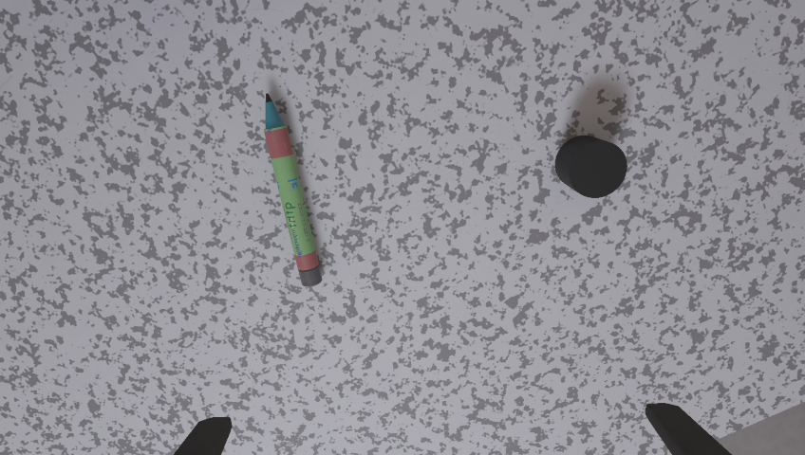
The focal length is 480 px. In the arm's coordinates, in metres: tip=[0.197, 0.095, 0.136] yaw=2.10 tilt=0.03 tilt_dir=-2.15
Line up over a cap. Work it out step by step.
Cap: pixel (590, 166)
Where the gripper would land: (416, 215)
Offset right in the image ≈ 0.098 m
Offset up in the image ≈ 0.034 m
Image right, in the arm's axes = (cos(yaw), sin(yaw)) = (cos(2.10), sin(2.10)) = (-0.505, 0.863)
Image up, in the arm's axes = (-sin(yaw), cos(yaw)) = (-0.863, -0.505)
Move = offset right * image right + offset up * image up = 0.098 * (-0.505, 0.863) + 0.034 * (-0.863, -0.505) = (-0.079, 0.067) m
Target = tip + move = (0.197, 0.095) + (-0.079, 0.067) = (0.118, 0.162) m
Distance to move = sqrt((-0.079)^2 + 0.067^2) = 0.104 m
Already lined up (within 0.02 m)? 0.104 >= 0.02, so no
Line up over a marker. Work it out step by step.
Marker: pixel (291, 195)
Where the gripper would land: (416, 215)
Offset right in the image ≈ -0.075 m
Offset up in the image ≈ 0.018 m
Image right, in the arm's axes = (cos(yaw), sin(yaw)) = (cos(2.10), sin(2.10)) = (-0.505, 0.863)
Image up, in the arm's axes = (-sin(yaw), cos(yaw)) = (-0.863, -0.505)
Move = offset right * image right + offset up * image up = -0.075 * (-0.505, 0.863) + 0.018 * (-0.863, -0.505) = (0.022, -0.074) m
Target = tip + move = (0.197, 0.095) + (0.022, -0.074) = (0.219, 0.021) m
Distance to move = sqrt(0.022^2 + (-0.074)^2) = 0.077 m
Already lined up (within 0.02 m)? 0.077 >= 0.02, so no
